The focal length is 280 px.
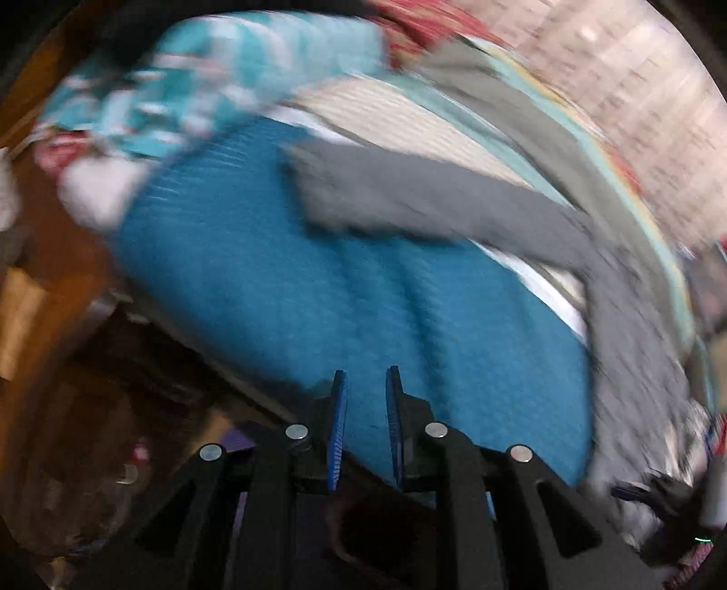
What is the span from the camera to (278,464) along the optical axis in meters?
0.063

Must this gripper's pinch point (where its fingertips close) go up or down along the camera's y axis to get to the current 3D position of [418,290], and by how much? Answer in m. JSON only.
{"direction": "up", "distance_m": 0.049}

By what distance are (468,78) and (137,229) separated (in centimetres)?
70.6

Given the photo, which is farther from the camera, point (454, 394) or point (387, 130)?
point (387, 130)

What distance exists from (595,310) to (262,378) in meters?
0.381

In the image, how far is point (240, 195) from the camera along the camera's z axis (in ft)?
0.613

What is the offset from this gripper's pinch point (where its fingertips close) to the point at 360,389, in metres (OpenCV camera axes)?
(-0.002, 0.013, 0.032)

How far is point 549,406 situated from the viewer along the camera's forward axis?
19.0 centimetres

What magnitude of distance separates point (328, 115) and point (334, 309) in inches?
11.09

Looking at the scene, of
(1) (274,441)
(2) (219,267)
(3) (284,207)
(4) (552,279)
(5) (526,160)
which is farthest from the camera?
(5) (526,160)

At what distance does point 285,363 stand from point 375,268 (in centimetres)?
9.1

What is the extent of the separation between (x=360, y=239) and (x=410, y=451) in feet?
0.538

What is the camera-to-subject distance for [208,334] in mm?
155

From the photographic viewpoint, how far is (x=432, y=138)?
1.211ft

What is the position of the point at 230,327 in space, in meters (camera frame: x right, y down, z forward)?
(-0.081, 0.011, 0.156)

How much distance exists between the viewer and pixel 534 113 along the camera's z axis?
47.5 centimetres

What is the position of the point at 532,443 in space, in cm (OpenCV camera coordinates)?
(13.2, 10.5, 17.3)

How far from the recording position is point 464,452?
0.067 metres

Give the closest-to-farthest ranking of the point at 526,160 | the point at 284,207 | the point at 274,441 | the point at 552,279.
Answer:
the point at 274,441 < the point at 284,207 < the point at 552,279 < the point at 526,160

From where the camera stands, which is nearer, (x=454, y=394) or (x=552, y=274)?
(x=454, y=394)

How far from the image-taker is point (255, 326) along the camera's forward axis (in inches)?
6.24

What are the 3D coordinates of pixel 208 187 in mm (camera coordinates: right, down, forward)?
(-122, -95, 179)

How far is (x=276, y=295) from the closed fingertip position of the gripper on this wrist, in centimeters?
7.8

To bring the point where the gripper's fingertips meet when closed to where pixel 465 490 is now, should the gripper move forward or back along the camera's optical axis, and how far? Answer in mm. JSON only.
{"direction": "back", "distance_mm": 77}

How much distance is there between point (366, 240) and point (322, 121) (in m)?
0.198

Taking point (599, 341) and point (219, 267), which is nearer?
point (219, 267)

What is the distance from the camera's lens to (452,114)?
463 millimetres
